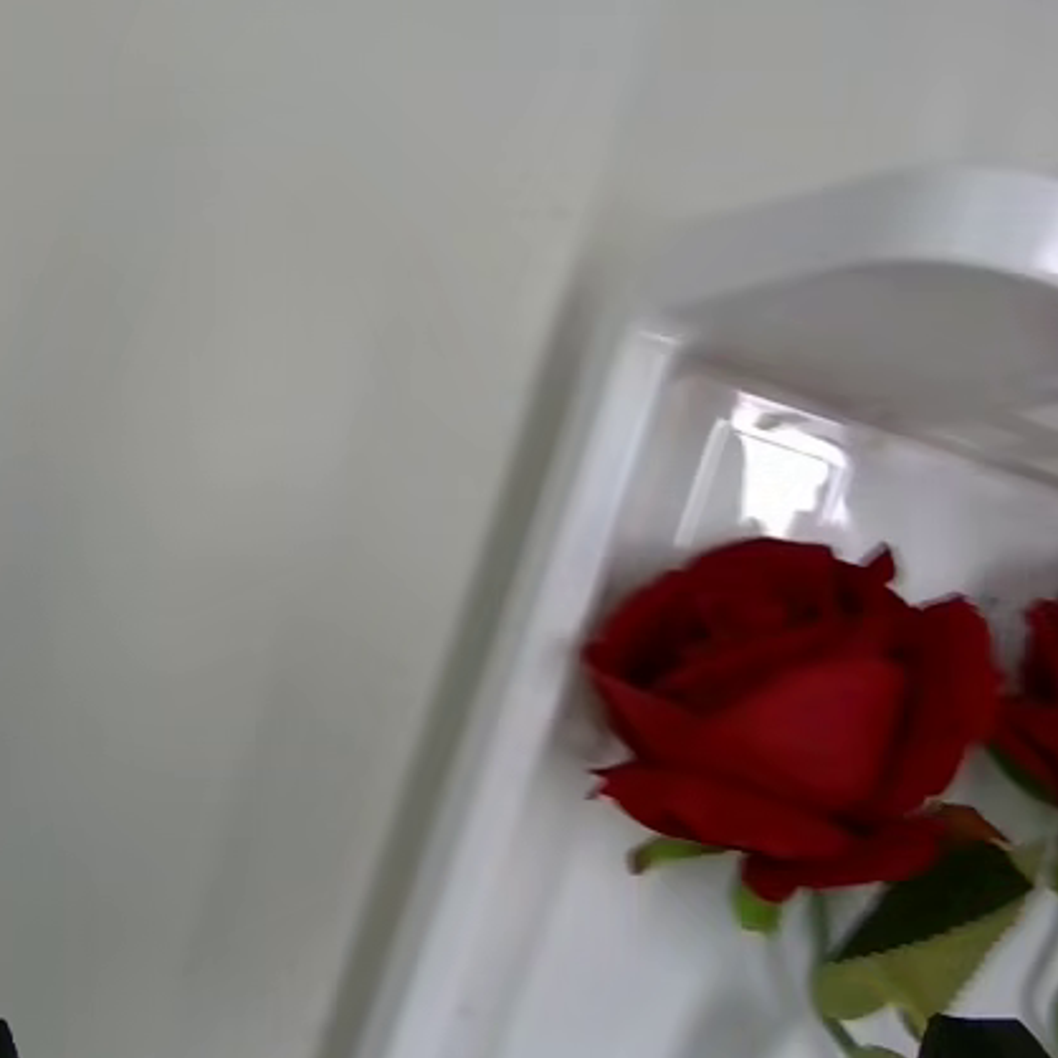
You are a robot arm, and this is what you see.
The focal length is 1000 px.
gripper opening for the rose: 7.5 centimetres
